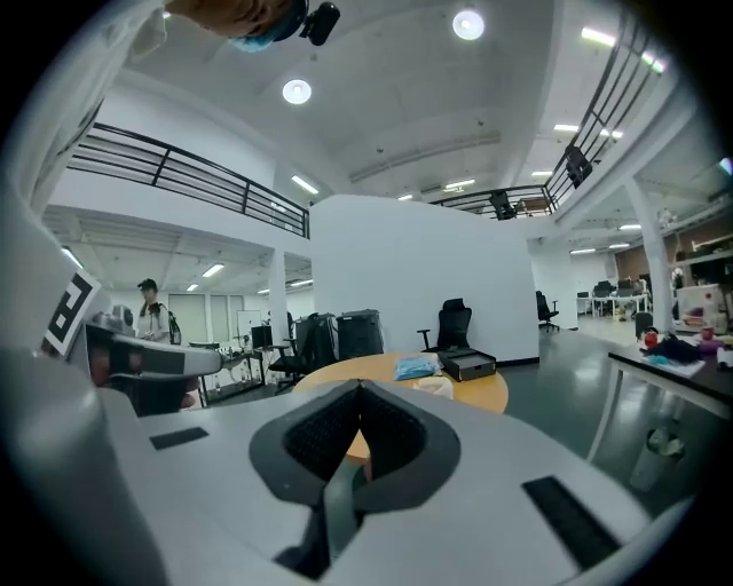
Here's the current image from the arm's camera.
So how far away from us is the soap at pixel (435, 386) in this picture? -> ~0.53 meters.
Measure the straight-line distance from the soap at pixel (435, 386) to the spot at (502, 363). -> ~2.43 meters.
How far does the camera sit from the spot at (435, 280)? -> ~2.49 meters.
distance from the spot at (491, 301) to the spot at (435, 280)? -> ~0.88 meters.
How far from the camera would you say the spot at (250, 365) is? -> ~2.44 meters.
